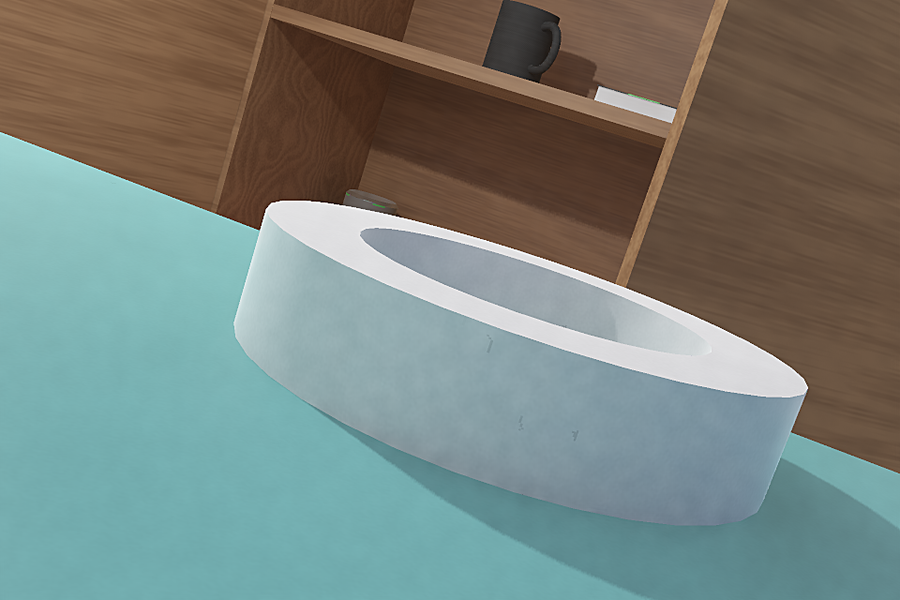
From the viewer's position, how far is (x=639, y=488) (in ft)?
0.52

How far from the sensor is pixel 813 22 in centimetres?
65.7

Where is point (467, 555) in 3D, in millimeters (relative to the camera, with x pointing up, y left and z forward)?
(-33, -2, 127)

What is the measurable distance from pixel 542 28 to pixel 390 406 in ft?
3.46

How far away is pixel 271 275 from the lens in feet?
0.58

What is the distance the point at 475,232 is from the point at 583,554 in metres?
1.25

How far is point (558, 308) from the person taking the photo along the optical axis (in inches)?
9.62

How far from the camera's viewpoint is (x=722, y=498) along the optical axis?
0.553 ft

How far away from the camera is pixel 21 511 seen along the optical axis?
0.10 meters

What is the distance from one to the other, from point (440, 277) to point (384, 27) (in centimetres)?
118.2

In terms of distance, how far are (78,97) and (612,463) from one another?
98.1 centimetres

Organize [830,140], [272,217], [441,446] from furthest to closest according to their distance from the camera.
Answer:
[830,140] → [272,217] → [441,446]

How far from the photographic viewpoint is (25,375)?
139 mm

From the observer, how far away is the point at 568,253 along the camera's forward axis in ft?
4.37

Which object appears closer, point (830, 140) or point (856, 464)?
point (856, 464)

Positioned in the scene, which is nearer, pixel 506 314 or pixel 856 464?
pixel 506 314

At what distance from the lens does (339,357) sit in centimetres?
16.2

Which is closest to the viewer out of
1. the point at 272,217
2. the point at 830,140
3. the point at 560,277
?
the point at 272,217

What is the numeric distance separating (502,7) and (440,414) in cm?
108.0

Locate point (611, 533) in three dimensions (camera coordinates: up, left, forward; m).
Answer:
(-0.036, -0.025, 0.151)

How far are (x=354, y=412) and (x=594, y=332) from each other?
95mm

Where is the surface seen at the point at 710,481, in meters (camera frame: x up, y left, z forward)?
(-0.030, -0.043, 0.165)

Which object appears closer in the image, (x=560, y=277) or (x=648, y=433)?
(x=648, y=433)
